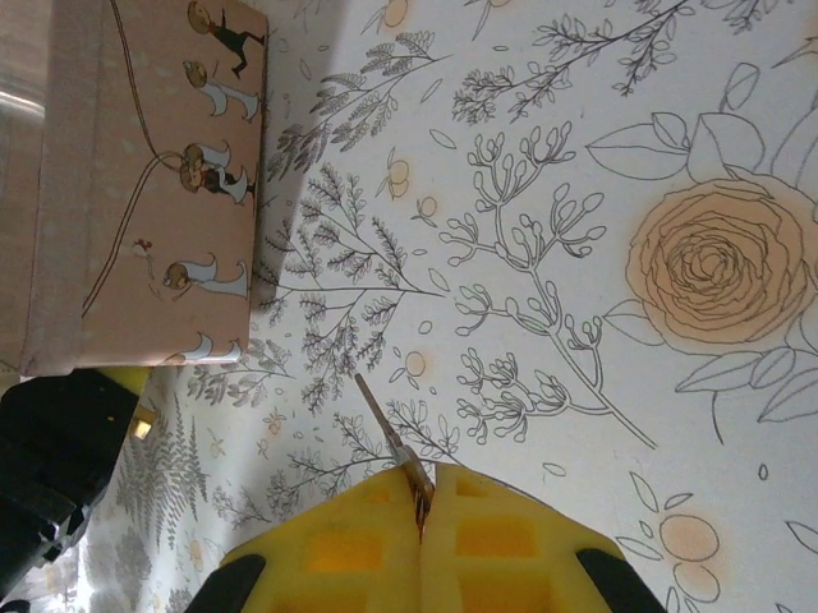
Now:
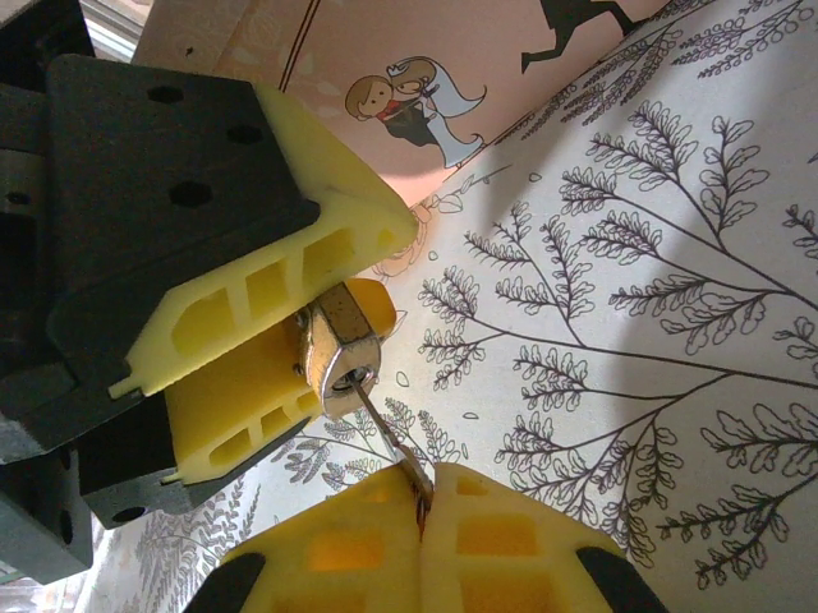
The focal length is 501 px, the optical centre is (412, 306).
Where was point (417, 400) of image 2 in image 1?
[263, 335]
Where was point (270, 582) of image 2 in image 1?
on the gripper
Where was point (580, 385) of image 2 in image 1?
[324, 307]
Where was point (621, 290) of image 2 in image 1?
[330, 260]
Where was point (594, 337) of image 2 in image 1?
[325, 284]
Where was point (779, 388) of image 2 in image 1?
[378, 292]
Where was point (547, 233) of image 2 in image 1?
[300, 234]
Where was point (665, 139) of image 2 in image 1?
[334, 183]
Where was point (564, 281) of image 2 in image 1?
[310, 259]
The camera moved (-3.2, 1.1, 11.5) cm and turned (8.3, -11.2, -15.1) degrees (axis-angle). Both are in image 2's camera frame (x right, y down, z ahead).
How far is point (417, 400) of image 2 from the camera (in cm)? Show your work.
Same point in image 1: (263, 335)
Lens distortion: small
Corrected for the turn = (263, 335) rotated by (-8.3, 11.2, 15.1) degrees = (351, 379)
Parallax in x = 351 - 417 = -66 px
Pixels from centre = 351 - 412 = -61 px
Depth = (focal length * move right - pixels from centre * move ahead) / parallax = (501 * (-3.2) - (-61) * 11.5) / (-66) = (-1603.2 - (-701.5)) / (-66) = -901.7 / (-66) = 13.7 cm
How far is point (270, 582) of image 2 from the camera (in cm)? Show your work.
Same point in image 1: it moves with the camera, so can't triangulate
Depth ≈ 5.7 cm
